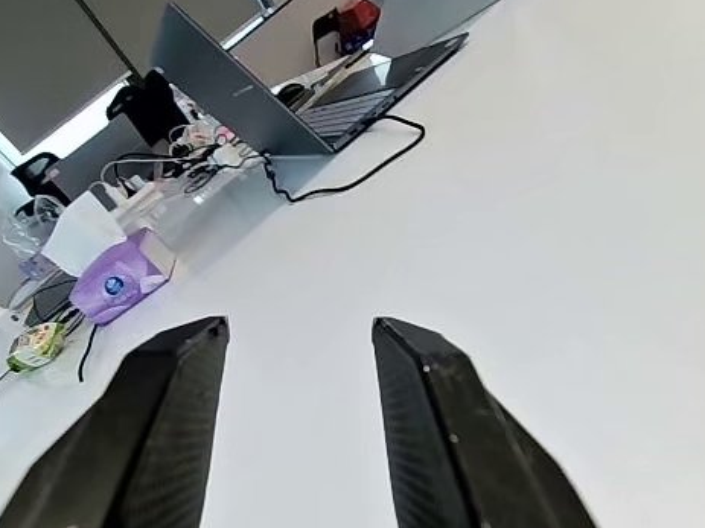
(1) Tell me how wide the tissue box located at [136, 265] is. Use cm.
Solution: 7.6 cm
(2) Not the pixel distance, the real one: how far is the laptop located at [241, 105] from the tissue box located at [136, 265] in cm?
Solution: 24.9 cm
(3) How long is the tissue box located at [136, 265] from one end to the other in cm?
Solution: 13.0 cm
